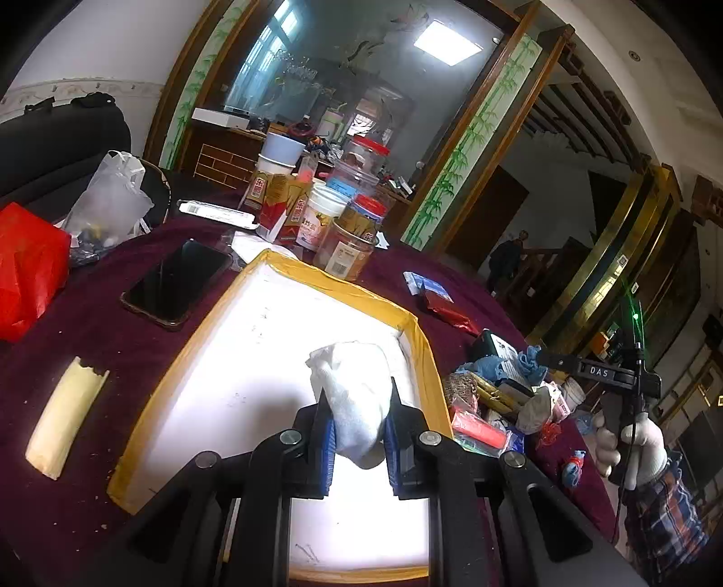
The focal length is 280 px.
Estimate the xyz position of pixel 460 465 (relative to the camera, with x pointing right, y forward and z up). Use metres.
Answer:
(0.029, 0.064, -0.043)

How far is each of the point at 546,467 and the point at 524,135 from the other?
5.267m

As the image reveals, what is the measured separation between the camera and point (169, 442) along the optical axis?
0.140 meters

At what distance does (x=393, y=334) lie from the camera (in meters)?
0.375

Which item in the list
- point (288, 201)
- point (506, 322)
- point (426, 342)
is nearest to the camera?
point (426, 342)

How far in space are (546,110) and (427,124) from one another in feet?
9.355

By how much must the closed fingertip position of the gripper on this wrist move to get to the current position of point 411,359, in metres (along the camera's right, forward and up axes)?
(0.068, 0.206, -0.025)

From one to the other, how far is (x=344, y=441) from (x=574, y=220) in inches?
220.24

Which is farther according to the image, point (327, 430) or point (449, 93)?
point (449, 93)

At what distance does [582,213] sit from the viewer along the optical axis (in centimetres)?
347.2

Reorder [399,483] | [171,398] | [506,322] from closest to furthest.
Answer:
[399,483] → [171,398] → [506,322]

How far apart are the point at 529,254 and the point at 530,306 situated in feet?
2.189

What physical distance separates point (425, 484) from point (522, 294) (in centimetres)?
385.1

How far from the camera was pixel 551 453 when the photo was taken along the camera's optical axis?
0.336 metres

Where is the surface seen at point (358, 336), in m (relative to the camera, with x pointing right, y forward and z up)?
(0.002, 0.339, -0.031)

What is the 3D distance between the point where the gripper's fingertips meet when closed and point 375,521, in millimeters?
128

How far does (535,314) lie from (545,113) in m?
2.768

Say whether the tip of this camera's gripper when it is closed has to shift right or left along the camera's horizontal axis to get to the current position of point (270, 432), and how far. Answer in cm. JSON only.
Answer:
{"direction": "left", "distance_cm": 6.5}

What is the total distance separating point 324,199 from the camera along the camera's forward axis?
0.440m

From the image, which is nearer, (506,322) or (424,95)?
(506,322)

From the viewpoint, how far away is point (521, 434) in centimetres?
30.1

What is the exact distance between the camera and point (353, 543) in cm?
14.3

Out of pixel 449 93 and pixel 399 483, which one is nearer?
pixel 399 483

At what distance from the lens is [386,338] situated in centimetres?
36.0

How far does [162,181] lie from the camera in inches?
34.80

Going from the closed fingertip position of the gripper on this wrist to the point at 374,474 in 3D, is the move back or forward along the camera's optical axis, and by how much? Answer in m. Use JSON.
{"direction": "forward", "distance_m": 0.070}

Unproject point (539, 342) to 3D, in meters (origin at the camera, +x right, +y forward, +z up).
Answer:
(1.634, 2.093, -0.286)
